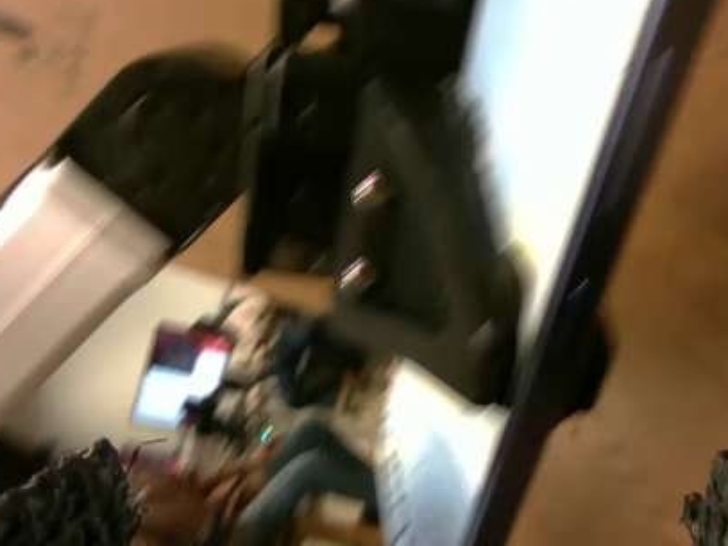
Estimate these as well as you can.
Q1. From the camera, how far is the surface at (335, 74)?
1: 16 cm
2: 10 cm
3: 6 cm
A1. 1

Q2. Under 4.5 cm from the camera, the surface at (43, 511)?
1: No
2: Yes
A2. 1

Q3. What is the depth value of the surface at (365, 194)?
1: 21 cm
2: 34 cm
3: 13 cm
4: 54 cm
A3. 3

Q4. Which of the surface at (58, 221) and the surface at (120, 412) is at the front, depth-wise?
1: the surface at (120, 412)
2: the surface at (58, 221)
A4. 2

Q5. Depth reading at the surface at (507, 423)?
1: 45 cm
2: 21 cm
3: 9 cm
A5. 3

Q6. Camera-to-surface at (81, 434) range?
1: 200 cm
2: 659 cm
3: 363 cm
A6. 3

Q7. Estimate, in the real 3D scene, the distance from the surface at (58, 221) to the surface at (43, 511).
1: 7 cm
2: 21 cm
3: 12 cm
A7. 2

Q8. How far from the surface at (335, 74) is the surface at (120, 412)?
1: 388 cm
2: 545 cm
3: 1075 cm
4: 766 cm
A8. 1

